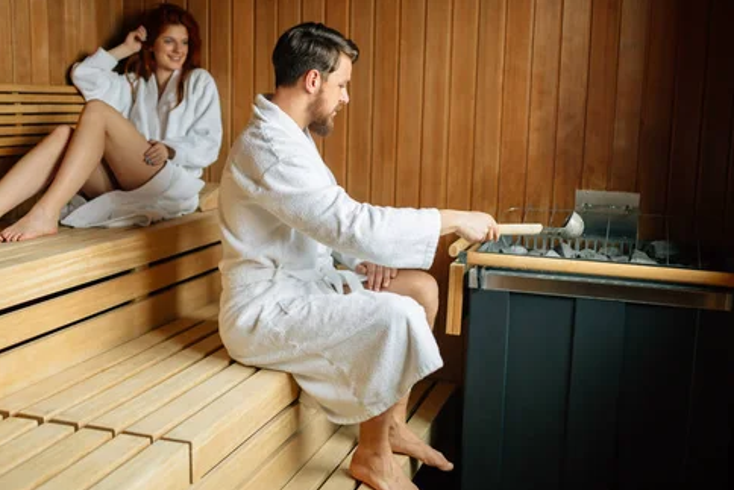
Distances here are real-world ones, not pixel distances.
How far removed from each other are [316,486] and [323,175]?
0.82 meters

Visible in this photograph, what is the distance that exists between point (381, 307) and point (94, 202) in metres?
1.15

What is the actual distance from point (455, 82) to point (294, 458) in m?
1.55

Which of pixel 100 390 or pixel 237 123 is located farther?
pixel 237 123

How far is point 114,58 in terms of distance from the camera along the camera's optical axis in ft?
11.3

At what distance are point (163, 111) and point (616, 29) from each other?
1702 mm

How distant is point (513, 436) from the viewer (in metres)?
2.81

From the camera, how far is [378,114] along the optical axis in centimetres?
339

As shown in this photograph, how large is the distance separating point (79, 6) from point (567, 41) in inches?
72.7

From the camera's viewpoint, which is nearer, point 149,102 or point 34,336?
point 34,336

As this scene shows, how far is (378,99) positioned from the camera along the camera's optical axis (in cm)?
338

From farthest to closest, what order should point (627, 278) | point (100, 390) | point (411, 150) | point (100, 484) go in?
point (411, 150) → point (627, 278) → point (100, 390) → point (100, 484)

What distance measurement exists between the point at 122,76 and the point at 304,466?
1804 mm

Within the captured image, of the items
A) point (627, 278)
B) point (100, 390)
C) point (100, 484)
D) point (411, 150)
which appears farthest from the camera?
point (411, 150)

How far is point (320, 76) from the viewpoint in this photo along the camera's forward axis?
7.65ft

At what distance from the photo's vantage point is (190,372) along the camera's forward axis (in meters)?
2.36

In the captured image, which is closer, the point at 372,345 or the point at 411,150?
the point at 372,345

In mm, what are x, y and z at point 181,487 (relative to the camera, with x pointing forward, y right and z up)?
(1869, -389, -508)

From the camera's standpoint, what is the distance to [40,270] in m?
2.29

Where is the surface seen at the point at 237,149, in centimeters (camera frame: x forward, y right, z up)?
(232, -34, 25)

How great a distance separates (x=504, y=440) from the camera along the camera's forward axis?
282 centimetres

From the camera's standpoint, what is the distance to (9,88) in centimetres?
306

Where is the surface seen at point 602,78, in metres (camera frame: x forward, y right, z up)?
(3.11, 0.83, 0.58)
